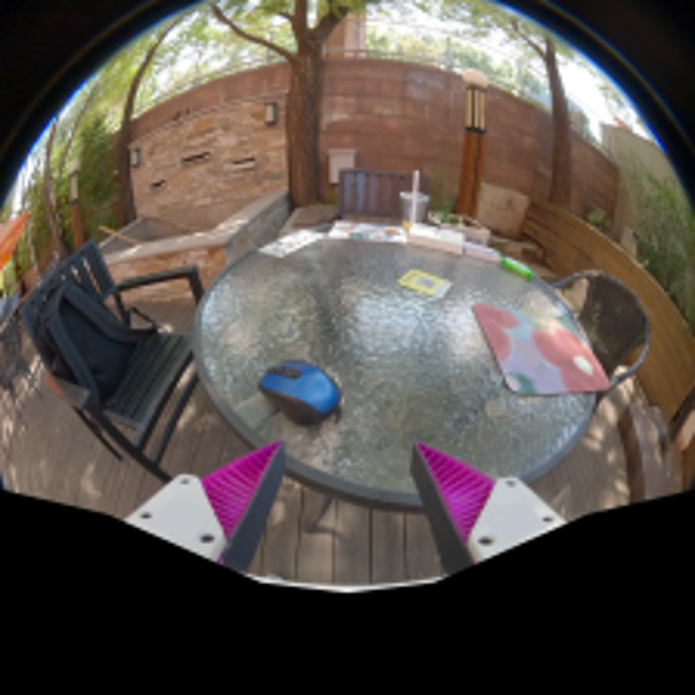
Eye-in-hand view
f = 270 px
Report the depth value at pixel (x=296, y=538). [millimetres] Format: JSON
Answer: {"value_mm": 729}
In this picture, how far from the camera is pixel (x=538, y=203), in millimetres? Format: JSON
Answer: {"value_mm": 2553}
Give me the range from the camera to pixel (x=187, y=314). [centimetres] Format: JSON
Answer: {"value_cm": 169.2}
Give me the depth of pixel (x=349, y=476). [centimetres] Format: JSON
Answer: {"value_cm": 22.8}
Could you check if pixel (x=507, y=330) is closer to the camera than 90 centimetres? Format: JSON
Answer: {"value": true}
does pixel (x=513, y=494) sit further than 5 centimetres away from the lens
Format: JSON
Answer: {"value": true}
